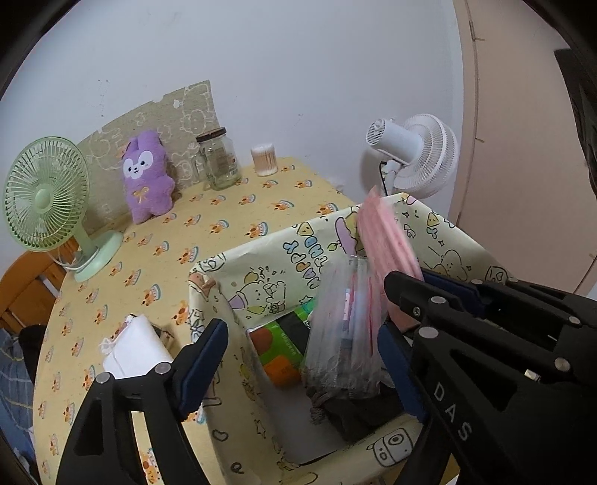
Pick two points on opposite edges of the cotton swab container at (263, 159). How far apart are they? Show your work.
Physical span ≈ 5.4 cm
Edge pixels: (253, 162), (276, 157)
Span in the image = √((276 − 253)² + (162 − 157)²) = 24 px
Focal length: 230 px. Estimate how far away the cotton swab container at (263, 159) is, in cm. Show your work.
Depth = focal length × physical span / span in the image = 230 × 5.4 / 24 = 51.8 cm
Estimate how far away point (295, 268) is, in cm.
18.0
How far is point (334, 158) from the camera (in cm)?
69.8
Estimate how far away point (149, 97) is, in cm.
37.1
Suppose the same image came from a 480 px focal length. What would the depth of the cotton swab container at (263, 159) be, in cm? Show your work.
Depth = focal length × physical span / span in the image = 480 × 5.4 / 24 = 108.0 cm
